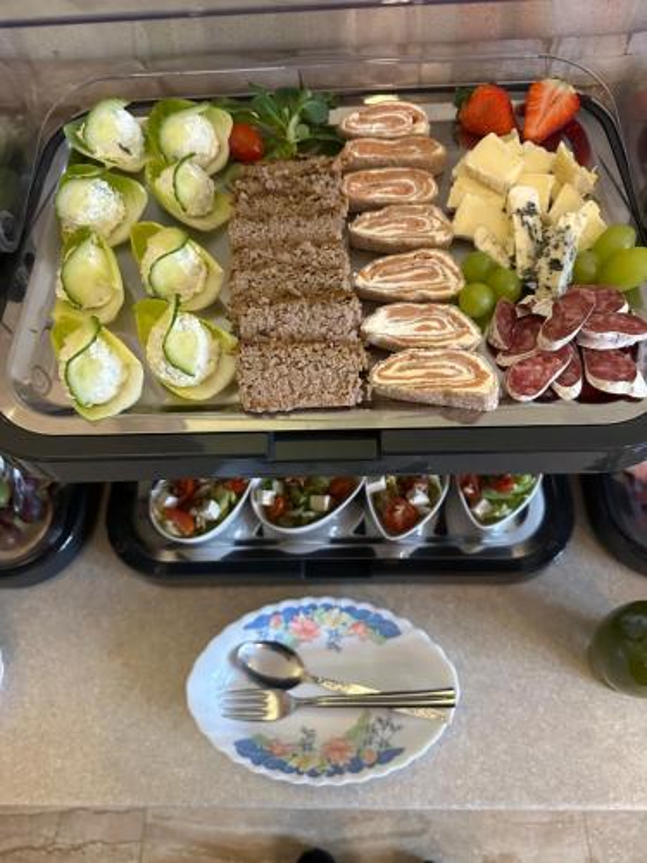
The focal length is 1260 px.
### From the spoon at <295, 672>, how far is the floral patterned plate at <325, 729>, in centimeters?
~5.0 centimetres.

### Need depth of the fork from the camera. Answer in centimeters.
~100.0 centimetres.

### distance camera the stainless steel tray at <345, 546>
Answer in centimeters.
~105.6 centimetres.

